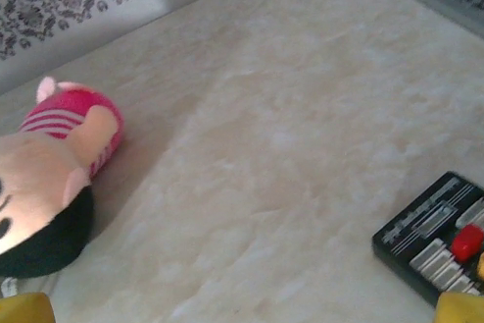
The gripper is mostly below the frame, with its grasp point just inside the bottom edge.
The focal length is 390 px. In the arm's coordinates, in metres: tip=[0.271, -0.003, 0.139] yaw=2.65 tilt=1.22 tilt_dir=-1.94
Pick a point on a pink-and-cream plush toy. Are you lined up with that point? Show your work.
Pink-and-cream plush toy: at (12, 216)
Spot straight below the gripper: below the picture
Offset right in the picture: about -0.164 m
Offset up in the picture: about 0.101 m
Picture right, in the arm's axes = (cos(yaw), sin(yaw)) = (cos(2.65), sin(2.65)) = (-0.882, 0.472)
Picture up, in the arm's axes = (-sin(yaw), cos(yaw)) = (-0.472, -0.882)
Move = offset right * picture right + offset up * picture up = -0.164 * (-0.882, 0.472) + 0.101 * (-0.472, -0.882) = (0.097, -0.166) m
Target = tip + move = (0.271, -0.003) + (0.097, -0.166) = (0.368, -0.169) m
Distance to move = sqrt(0.097^2 + (-0.166)^2) = 0.192 m
Lined up (within 0.02 m)? 0.192 >= 0.02, so no
